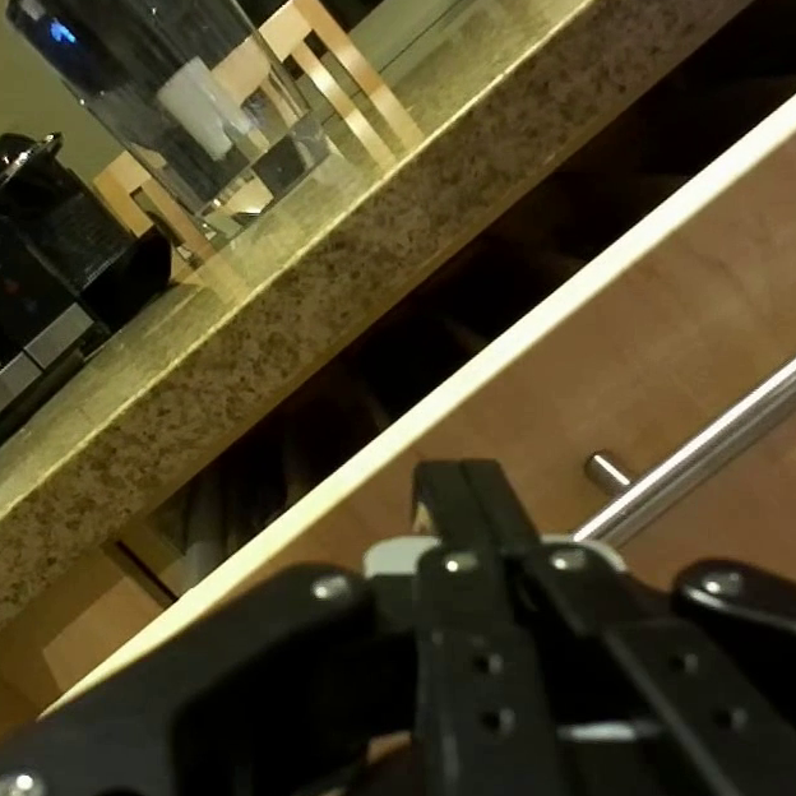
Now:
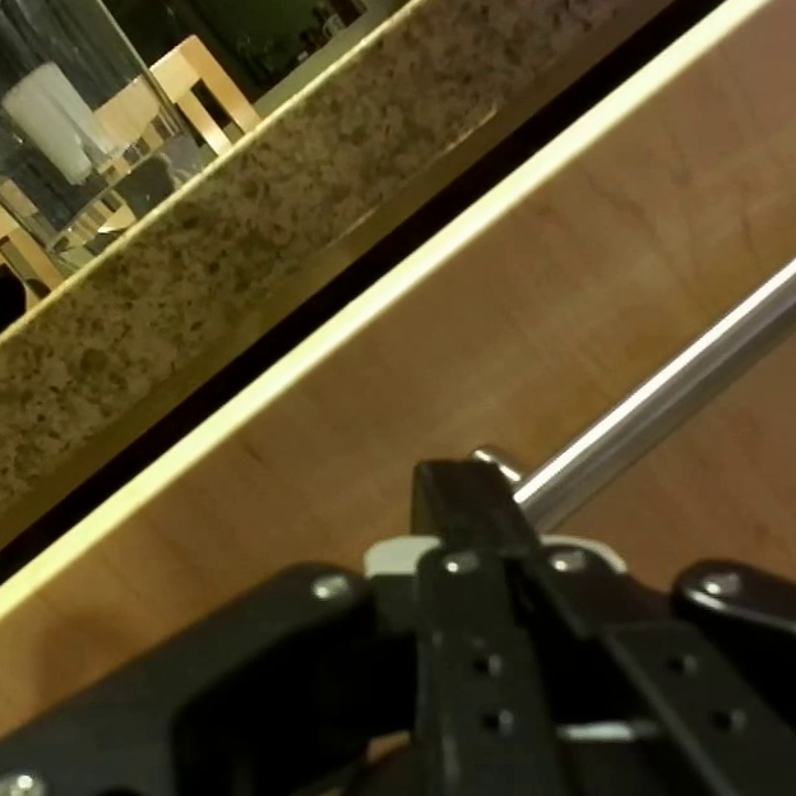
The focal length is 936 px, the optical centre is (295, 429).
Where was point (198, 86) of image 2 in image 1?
[309, 35]
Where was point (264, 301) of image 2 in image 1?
[390, 295]
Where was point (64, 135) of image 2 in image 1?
[208, 120]
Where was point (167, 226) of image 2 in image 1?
[324, 248]
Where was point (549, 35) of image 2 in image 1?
[593, 97]
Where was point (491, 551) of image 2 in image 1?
on the gripper
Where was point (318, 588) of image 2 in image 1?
on the gripper
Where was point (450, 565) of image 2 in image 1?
on the gripper
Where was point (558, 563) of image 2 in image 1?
on the gripper
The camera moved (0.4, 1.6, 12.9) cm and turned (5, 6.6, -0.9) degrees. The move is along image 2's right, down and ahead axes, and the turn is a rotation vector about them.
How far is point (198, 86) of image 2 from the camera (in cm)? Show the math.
In image 1: (309, 35)
Lens distortion: small
With the camera's turn undone = (309, 35) rotated by (-5, -6.6, 0.9) degrees = (207, 126)
Disparity in y = 126 − 86 = 40 px
Pixels from centre = 126 − 429 = -303 px
Depth = (focal length × move down − pixels from centre × move ahead) ÷ disparity = (936 × 1.6 − (-303) × 12.9) ÷ 40 = (1497.6 − (-3908.7)) ÷ 40 = 5406.3 ÷ 40 = 135.2 cm
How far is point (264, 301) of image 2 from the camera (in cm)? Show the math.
In image 1: (390, 295)
Lens distortion: small
With the camera's turn undone = (390, 295) rotated by (-5, -6.6, 0.9) degrees = (283, 379)
Disparity in y = 379 − 301 = 78 px
Pixels from centre = 379 − 429 = -50 px
Depth = (focal length × move down − pixels from centre × move ahead) ÷ disparity = (936 × 1.6 − (-50) × 12.9) ÷ 78 = (1497.6 − (-645)) ÷ 78 = 2142.6 ÷ 78 = 27.5 cm
